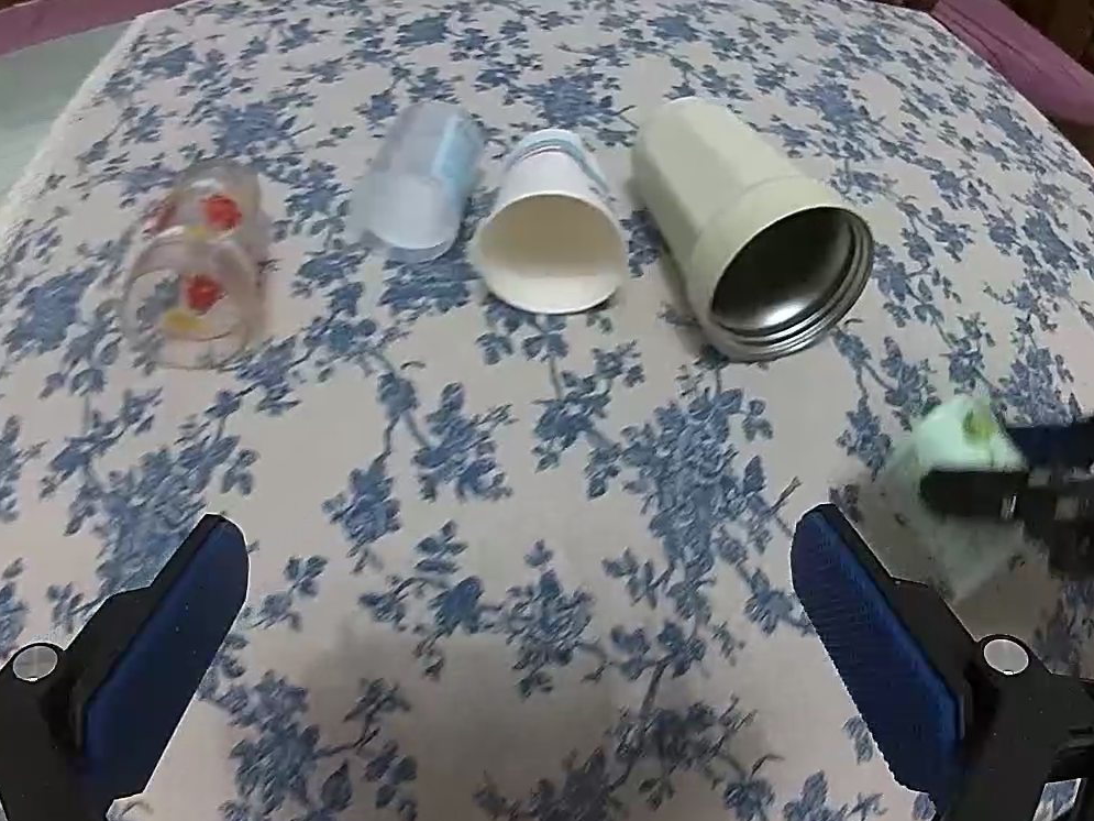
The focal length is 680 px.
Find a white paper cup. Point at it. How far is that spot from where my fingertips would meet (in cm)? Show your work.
Where the fingertips would meet: at (521, 502), depth ≈ 13.1 cm
White paper cup: at (551, 250), depth ≈ 32.0 cm
Forward = object depth - fingertip depth = 32.0 - 13.1 = 18.9 cm
Right of the fingertips ≈ 1.4 cm
Down from the fingertips ≈ -7.1 cm
Total distance = sqrt(forward^2 + right^2 + down^2) = sqrt(18.9^2 + 1.4^2 + (-7.1)^2) = 20.2 cm
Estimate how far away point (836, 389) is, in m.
0.31
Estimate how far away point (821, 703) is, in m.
0.21
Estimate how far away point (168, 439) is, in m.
0.28
